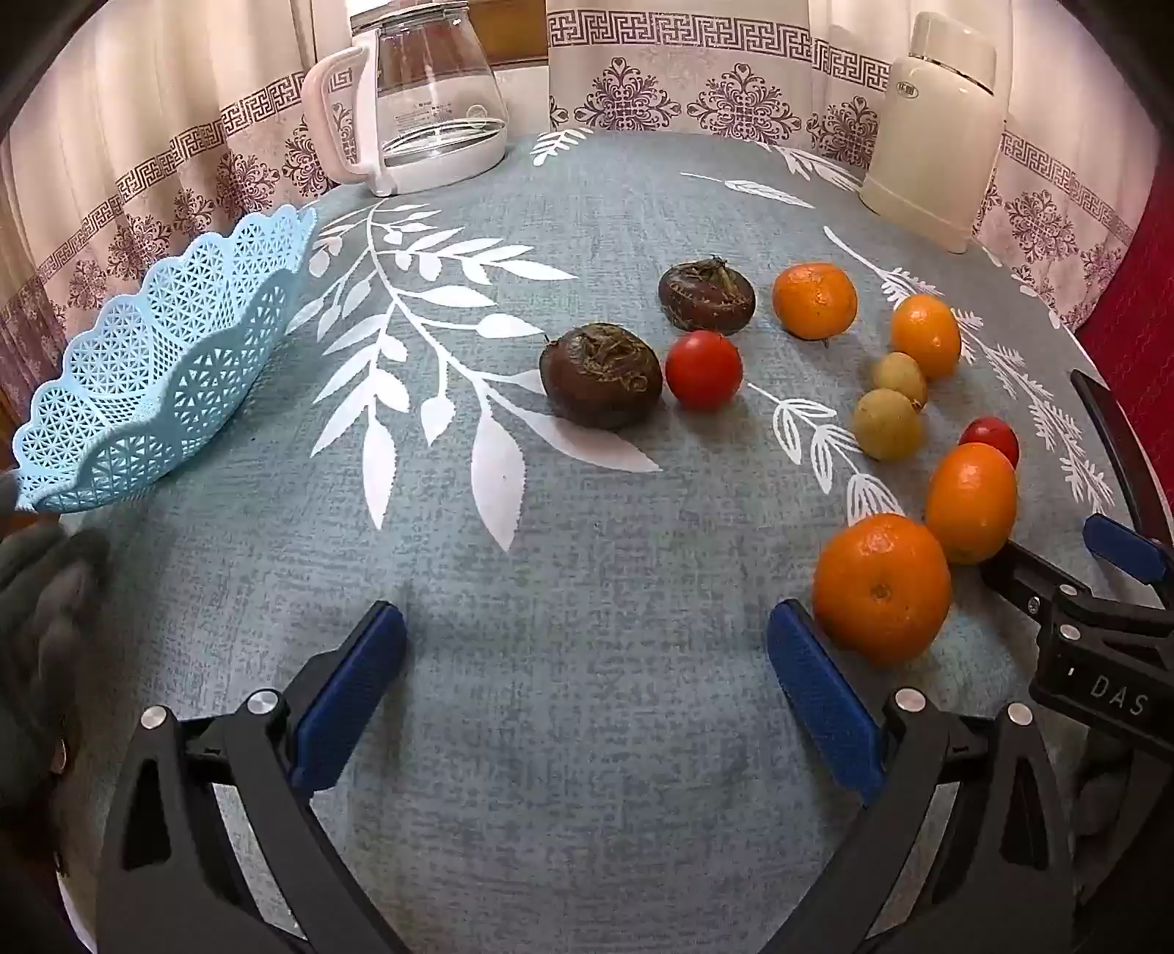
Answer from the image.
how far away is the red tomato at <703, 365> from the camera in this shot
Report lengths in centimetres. 14 centimetres.
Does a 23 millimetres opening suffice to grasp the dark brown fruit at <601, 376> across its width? No.
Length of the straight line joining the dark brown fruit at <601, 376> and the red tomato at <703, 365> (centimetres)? 3 centimetres.
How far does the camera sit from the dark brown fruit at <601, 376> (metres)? 0.14 metres.
